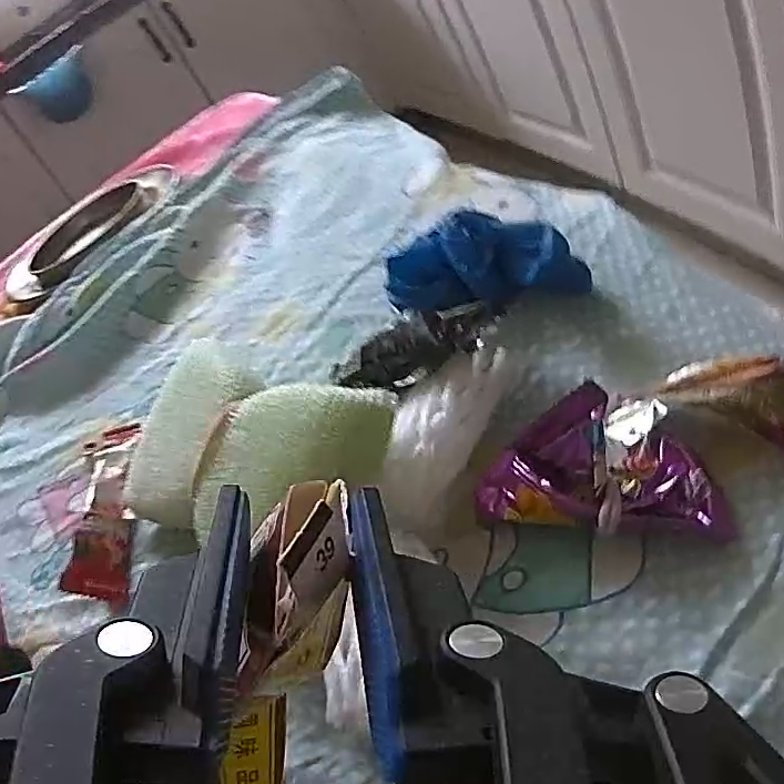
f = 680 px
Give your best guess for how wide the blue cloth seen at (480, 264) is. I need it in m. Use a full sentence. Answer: A grasp on the blue cloth seen at (480, 264) requires a jaw opening of about 0.044 m.
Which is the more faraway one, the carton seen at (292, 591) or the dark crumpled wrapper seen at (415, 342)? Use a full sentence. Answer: Of the carton seen at (292, 591) and the dark crumpled wrapper seen at (415, 342), the camera is farther from the dark crumpled wrapper.
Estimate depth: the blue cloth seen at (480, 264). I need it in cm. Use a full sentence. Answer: Relative to the camera, the blue cloth seen at (480, 264) sits at a depth of 28.2 cm.
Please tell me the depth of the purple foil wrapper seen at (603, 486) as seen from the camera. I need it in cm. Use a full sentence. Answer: The estimated depth of the purple foil wrapper seen at (603, 486) from the camera is 18.6 cm.
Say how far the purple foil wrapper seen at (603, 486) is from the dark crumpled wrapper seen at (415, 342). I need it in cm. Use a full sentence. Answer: Going straight from the purple foil wrapper seen at (603, 486) to the dark crumpled wrapper seen at (415, 342) covers 8.3 cm.
